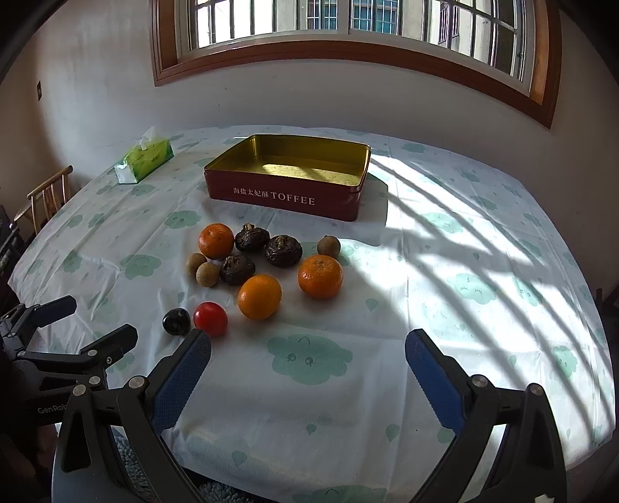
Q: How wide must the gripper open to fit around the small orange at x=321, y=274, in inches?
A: about 1.6 in
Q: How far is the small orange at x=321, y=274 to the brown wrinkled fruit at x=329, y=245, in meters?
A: about 0.049 m
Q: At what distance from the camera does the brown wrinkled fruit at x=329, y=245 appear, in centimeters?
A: about 24.6 cm
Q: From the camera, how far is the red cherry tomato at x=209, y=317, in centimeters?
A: about 18.1 cm
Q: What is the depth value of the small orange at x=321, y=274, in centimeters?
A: about 20.7 cm
